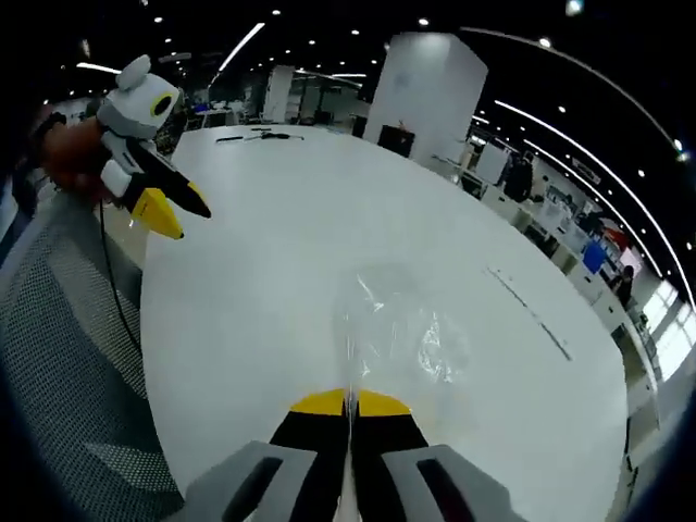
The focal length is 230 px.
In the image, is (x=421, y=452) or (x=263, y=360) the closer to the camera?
(x=421, y=452)

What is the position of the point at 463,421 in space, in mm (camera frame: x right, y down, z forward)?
(122, 153, 185)

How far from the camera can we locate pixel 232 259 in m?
0.28

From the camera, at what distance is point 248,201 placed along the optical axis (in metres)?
0.40

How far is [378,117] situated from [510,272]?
2.43m

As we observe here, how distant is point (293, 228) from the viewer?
36.1 centimetres

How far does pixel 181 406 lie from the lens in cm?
13.2

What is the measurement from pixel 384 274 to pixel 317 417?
0.874 feet

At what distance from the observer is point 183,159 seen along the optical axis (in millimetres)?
535

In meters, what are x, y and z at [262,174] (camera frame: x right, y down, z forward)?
(-0.220, -0.263, 0.517)

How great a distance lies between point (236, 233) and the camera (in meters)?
0.32

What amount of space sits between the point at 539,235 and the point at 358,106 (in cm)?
425.5

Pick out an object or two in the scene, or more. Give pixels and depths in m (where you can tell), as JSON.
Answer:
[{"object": "grey mesh chair", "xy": [65, 359]}, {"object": "clear plastic zip bag", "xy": [400, 330]}, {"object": "white pillar", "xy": [435, 92], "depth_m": 1.739}, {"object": "white round table", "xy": [261, 272], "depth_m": 0.274}]

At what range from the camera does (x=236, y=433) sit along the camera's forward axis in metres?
0.14

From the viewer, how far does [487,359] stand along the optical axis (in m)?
0.26

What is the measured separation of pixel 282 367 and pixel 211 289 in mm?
125

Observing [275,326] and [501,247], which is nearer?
[275,326]

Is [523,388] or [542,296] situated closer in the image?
[523,388]
